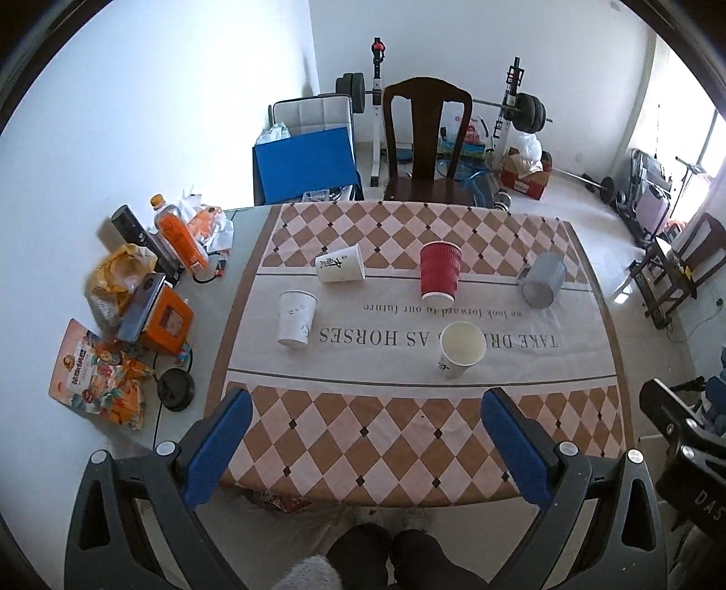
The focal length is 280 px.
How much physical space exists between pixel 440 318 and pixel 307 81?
2023 millimetres

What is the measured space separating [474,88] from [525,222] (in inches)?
71.87

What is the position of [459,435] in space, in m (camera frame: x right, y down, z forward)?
(0.157, 0.211, 0.410)

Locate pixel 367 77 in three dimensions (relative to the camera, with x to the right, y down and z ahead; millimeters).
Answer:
(23, -1832, 1667)

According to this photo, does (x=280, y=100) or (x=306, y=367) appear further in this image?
(x=280, y=100)

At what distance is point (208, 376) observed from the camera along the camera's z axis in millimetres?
481

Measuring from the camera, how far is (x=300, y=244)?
0.65m

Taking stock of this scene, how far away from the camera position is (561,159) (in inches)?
77.02

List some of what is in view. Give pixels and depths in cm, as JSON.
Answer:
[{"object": "black lid", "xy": [177, 389], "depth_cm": 44.1}, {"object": "orange bottle", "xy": [179, 238], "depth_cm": 51.3}, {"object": "orange box", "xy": [163, 317], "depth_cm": 45.4}, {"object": "red ribbed cup", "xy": [439, 277], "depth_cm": 49.6}, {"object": "checked tablecloth", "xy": [363, 435], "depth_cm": 42.1}, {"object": "grey cup", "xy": [541, 287], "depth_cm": 48.0}]

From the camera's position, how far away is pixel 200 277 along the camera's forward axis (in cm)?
61.4

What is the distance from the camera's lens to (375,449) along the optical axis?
407 mm

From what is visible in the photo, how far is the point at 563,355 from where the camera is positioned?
46.6 cm

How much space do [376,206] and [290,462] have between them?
2.043 ft

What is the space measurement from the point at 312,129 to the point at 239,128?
42.3 centimetres

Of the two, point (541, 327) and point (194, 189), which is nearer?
point (541, 327)

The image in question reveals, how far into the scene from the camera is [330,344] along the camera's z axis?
50.8 cm

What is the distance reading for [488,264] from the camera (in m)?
0.59

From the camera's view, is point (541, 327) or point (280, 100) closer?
point (541, 327)
